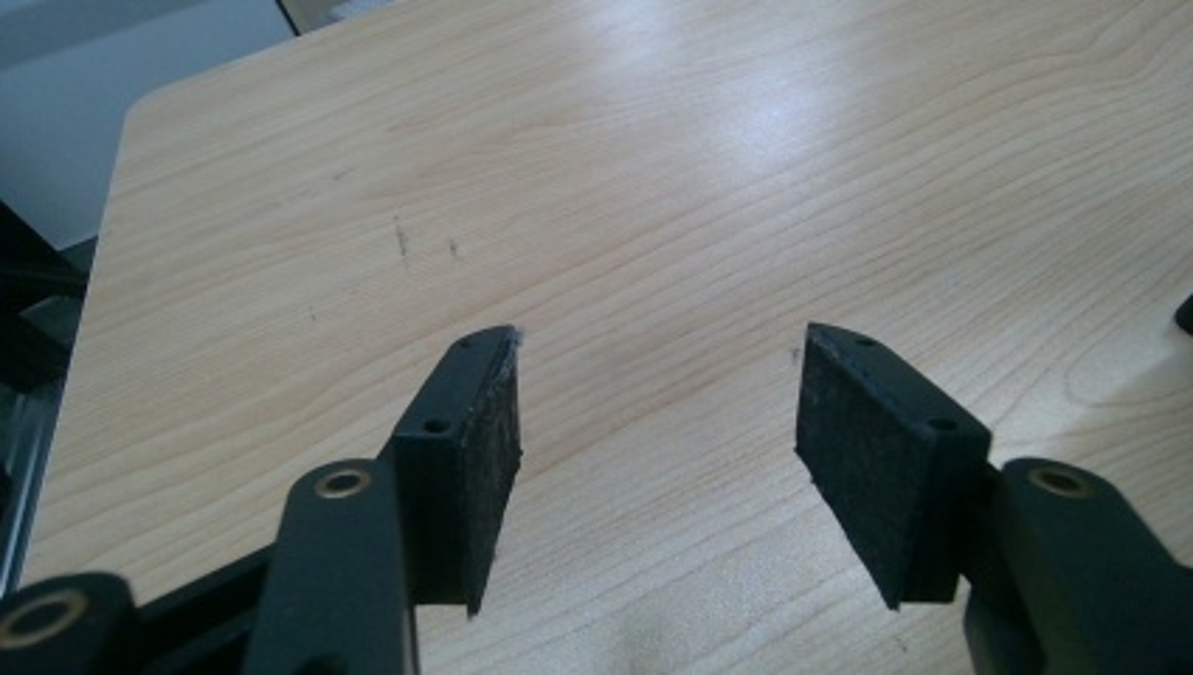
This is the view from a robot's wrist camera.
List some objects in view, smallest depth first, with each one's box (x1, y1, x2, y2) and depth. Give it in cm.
small black object: [796, 323, 1193, 675]; 6.7 cm
small black object: [0, 326, 521, 675]; 7.4 cm

